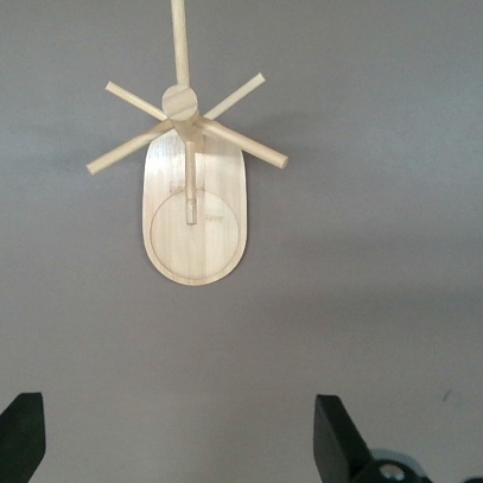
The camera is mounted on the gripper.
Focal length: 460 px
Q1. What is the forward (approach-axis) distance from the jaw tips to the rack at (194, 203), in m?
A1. 0.283

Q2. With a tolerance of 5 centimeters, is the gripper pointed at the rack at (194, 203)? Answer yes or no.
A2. no

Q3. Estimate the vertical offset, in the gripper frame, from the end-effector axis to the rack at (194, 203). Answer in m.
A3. 0.080 up

